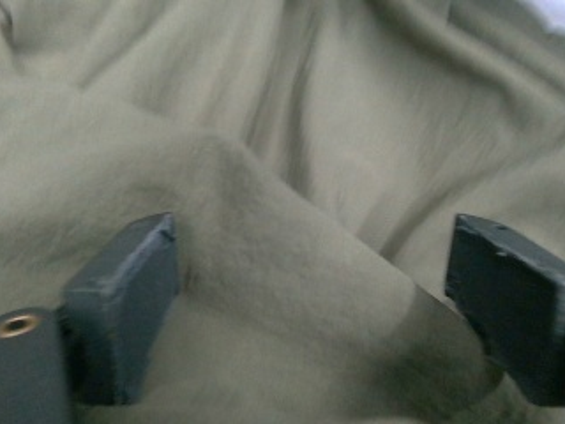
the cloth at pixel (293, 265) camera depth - 106 mm
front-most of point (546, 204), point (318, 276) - Point (318, 276)
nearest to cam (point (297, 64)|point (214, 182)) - Point (214, 182)
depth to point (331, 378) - 93 mm
